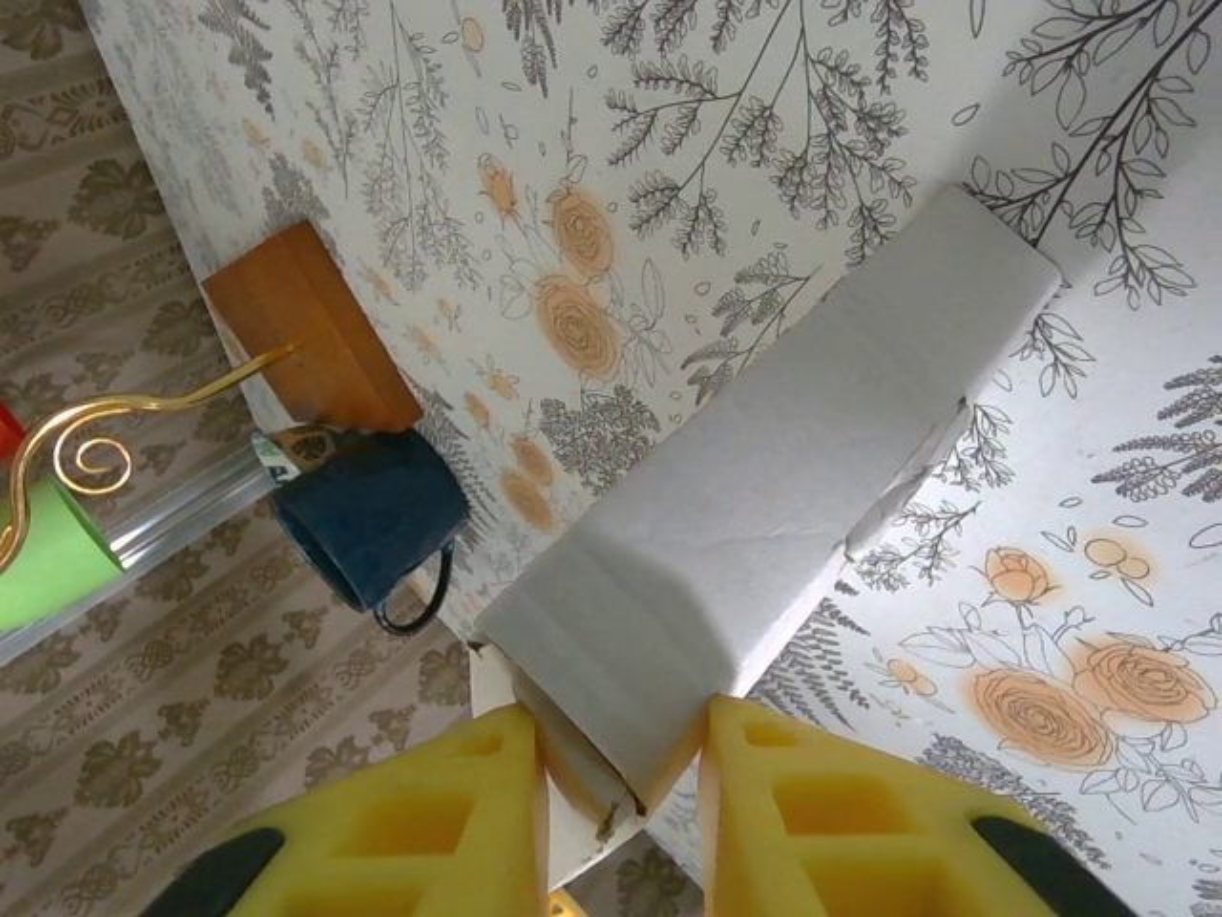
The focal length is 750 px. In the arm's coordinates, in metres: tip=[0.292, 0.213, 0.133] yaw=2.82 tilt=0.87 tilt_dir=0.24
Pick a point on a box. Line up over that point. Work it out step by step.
Box: pixel (764, 518)
Going straight down, the gripper lands at: (626, 742)
Error right in the picture ≈ -0.004 m
Error up in the picture ≈ 0.010 m
Picture right, in the arm's axes = (cos(yaw), sin(yaw)) = (cos(2.82), sin(2.82)) = (-0.949, 0.316)
Picture up, in the arm's axes = (-sin(yaw), cos(yaw)) = (-0.316, -0.949)
Move = error right × picture right + error up × picture up = -0.004 × (-0.949, 0.316) + 0.010 × (-0.316, -0.949) = (0.001, -0.011) m
Target = tip + move = (0.292, 0.213) + (0.001, -0.011) = (0.293, 0.202) m
Length of the move = √(0.001² + (-0.011)²) = 0.011 m
Already lined up (within 0.02 m)? 0.011 < 0.02, so yes
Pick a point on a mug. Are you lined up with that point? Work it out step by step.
Mug: pixel (373, 518)
Going straight down, the gripper lands at: (626, 742)
Error right in the picture ≈ -0.252 m
Error up in the picture ≈ -0.246 m, after correcting for the viewing angle (in raw pixels, the point is above the landing spot)
Picture right, in the arm's axes = (cos(yaw), sin(yaw)) = (cos(2.82), sin(2.82)) = (-0.949, 0.316)
Picture up, in the arm's axes = (-sin(yaw), cos(yaw)) = (-0.316, -0.949)
Move = error right × picture right + error up × picture up = -0.252 × (-0.949, 0.316) + (-0.246) × (-0.316, -0.949) = (0.317, 0.154) m
Target = tip + move = (0.292, 0.213) + (0.317, 0.154) = (0.609, 0.367) m
Length of the move = √(0.317² + 0.154²) = 0.352 m
Lined up (within 0.02 m)? 0.352 ≥ 0.02, so no
